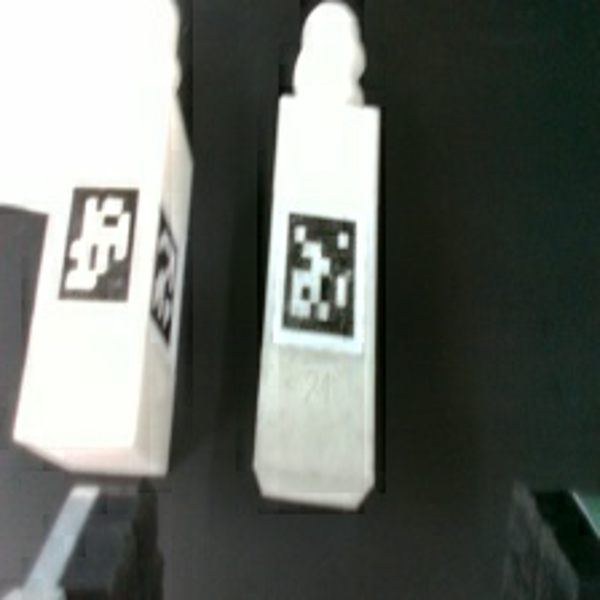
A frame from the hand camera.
The distance from the camera to point (464,156) is sixteen centimetres.
The distance of point (464,156) from point (561,472) is about seven centimetres.
The distance from point (261,137) to point (269,545) is eight centimetres.
